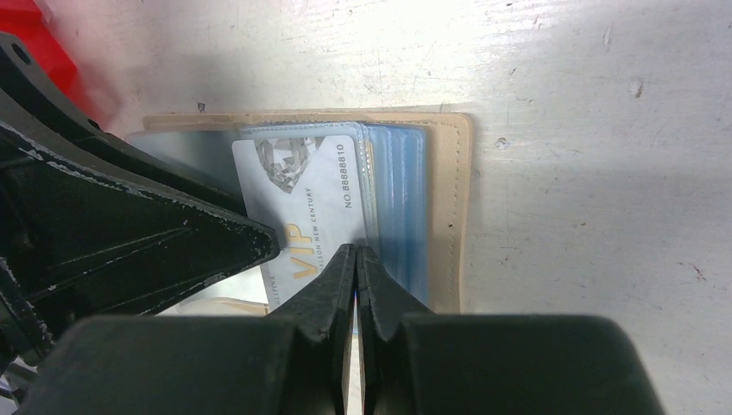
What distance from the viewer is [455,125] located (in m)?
0.126

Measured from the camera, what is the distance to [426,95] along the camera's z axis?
127 millimetres

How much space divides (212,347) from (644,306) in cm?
13.8

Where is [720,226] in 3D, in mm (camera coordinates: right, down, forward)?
(101, 6, 104)

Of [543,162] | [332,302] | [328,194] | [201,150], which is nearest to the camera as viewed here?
[332,302]

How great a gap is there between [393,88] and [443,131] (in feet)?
0.076

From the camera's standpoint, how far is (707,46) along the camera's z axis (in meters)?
0.093

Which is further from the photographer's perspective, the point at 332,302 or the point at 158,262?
the point at 158,262

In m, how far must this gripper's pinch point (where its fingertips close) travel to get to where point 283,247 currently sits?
0.034

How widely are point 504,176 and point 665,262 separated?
0.054 metres

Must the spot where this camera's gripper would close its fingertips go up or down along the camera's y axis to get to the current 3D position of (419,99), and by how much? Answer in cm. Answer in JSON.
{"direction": "up", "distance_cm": 5.5}

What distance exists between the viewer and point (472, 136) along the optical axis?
4.93 inches

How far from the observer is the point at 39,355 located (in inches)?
4.65

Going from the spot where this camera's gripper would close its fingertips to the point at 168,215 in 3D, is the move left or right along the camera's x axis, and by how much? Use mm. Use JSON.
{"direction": "left", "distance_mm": 67}

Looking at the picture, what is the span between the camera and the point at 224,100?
0.165 metres

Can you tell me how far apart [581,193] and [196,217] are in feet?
0.435

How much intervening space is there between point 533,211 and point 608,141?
1.19 inches

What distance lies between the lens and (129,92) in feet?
0.622

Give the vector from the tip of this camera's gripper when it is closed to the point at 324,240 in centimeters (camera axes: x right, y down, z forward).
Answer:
(-1.3, -0.4, 0.4)

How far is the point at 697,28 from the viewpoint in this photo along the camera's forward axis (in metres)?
0.093

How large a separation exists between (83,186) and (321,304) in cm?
9.1

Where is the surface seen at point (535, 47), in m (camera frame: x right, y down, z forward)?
(0.051, -0.046, 0.109)

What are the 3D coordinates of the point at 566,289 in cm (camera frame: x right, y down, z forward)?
(7.1, 2.9, 12.9)

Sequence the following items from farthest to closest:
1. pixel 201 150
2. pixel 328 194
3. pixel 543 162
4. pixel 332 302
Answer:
pixel 201 150, pixel 328 194, pixel 543 162, pixel 332 302

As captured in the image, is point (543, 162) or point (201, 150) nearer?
point (543, 162)

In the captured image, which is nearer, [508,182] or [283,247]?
[508,182]

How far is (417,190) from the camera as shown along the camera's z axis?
132 millimetres
